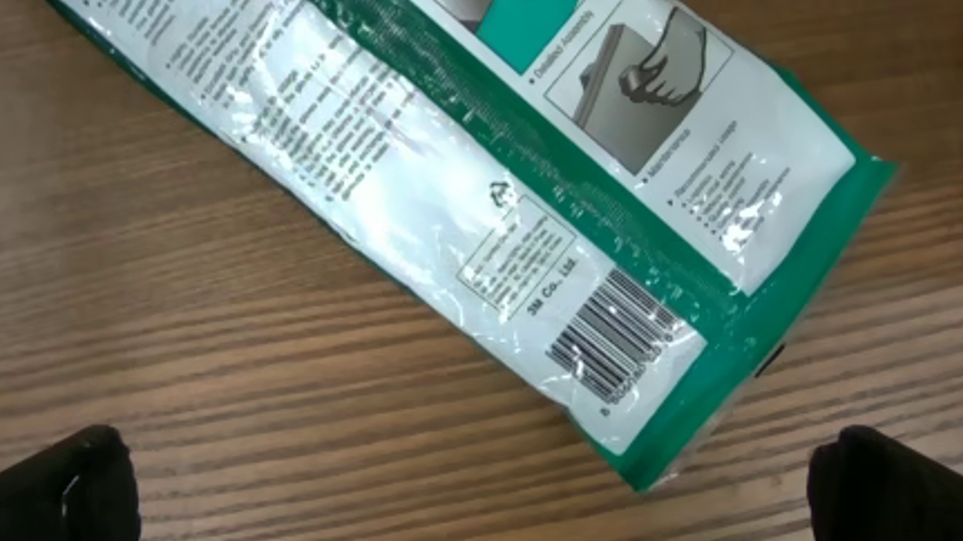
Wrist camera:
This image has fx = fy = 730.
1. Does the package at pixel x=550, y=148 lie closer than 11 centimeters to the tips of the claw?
no
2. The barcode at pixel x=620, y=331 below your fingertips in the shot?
no
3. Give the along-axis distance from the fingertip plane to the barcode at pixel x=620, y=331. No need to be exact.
roughly 12 centimeters
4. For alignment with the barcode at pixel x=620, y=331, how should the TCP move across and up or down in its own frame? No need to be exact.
right by 4 centimeters / down by 7 centimeters
